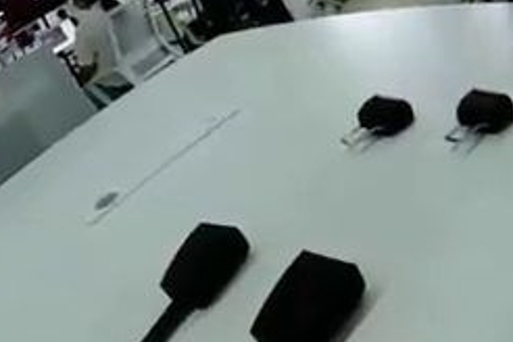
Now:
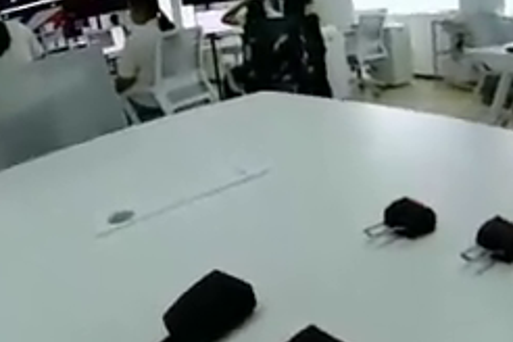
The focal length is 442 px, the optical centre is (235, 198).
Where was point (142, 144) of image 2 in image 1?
[113, 125]
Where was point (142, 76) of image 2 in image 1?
[102, 59]
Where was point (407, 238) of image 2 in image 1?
[387, 136]
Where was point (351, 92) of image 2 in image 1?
[311, 12]
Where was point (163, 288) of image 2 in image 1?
[157, 258]
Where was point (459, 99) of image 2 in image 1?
out of view
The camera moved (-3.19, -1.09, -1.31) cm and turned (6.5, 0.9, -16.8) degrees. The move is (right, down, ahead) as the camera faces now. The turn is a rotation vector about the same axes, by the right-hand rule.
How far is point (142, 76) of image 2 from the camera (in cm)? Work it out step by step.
In image 1: (102, 59)
Lens distortion: too large to triangulate
Estimated depth ≈ 283.7 cm
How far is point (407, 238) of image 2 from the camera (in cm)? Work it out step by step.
In image 1: (387, 136)
Lens distortion: too large to triangulate
Estimated depth ≈ 46.2 cm
